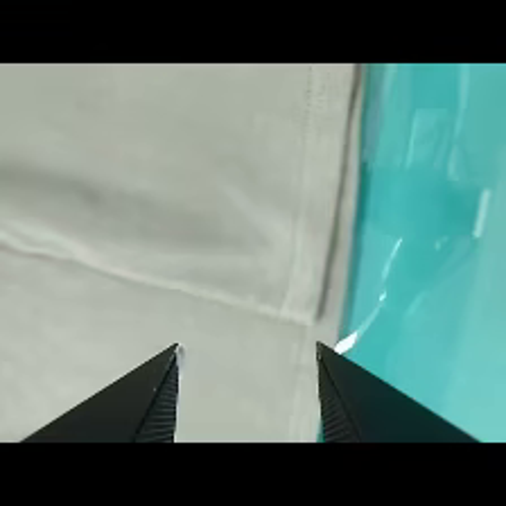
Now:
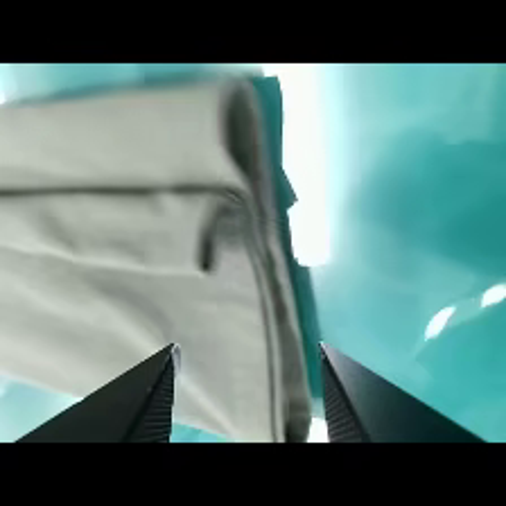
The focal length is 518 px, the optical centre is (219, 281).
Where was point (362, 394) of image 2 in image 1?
on the gripper
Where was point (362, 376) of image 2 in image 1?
on the gripper
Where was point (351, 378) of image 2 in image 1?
on the gripper
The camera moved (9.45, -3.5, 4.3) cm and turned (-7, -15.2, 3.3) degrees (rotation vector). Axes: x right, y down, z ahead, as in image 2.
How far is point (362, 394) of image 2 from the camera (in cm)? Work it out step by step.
Match in image 1: it moves with the camera, so can't triangulate
Depth ≈ 12.7 cm
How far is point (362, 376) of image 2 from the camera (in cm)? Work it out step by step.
Match in image 1: it moves with the camera, so can't triangulate
Depth ≈ 13.8 cm
